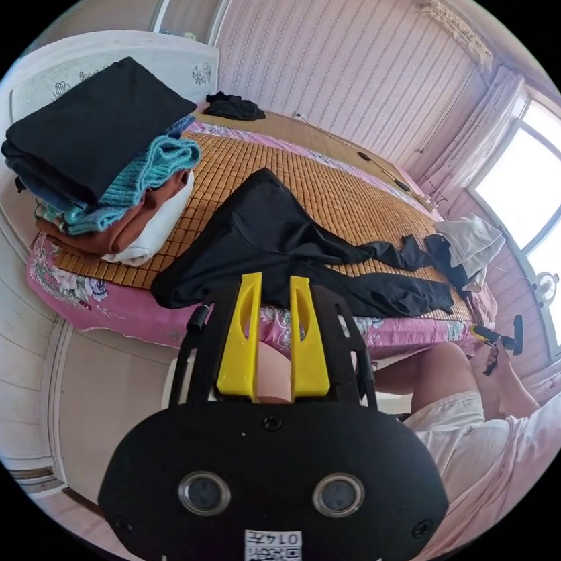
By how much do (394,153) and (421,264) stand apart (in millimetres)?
2227

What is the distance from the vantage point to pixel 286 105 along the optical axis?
1599mm

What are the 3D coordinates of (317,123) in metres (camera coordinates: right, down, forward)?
(0.446, -1.877, 1.784)

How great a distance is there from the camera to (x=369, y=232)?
77.8 cm

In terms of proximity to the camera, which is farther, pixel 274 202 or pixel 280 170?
pixel 280 170

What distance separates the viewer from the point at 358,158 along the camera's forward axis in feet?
4.892

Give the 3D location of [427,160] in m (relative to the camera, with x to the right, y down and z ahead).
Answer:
(2.162, -1.744, 1.924)

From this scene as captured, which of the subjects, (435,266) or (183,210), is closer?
(183,210)

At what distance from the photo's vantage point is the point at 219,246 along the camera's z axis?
36.8 cm

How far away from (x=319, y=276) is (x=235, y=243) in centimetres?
23.3

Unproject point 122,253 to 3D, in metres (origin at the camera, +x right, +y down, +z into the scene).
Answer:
(-0.323, -0.053, 0.304)

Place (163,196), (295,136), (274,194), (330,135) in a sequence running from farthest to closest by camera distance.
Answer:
(330,135) > (295,136) > (274,194) > (163,196)

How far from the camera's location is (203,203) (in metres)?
0.546

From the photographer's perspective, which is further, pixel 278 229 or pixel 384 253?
pixel 384 253

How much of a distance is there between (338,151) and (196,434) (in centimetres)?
187.6

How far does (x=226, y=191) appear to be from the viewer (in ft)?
2.015

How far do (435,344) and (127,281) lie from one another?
1077 mm

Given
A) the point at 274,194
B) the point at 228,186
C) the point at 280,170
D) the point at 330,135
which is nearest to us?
the point at 274,194

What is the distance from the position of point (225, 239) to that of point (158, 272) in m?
0.187

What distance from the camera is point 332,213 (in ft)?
2.476

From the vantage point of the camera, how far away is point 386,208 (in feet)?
3.327

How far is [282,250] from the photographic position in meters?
0.491

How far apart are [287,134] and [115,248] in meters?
1.552
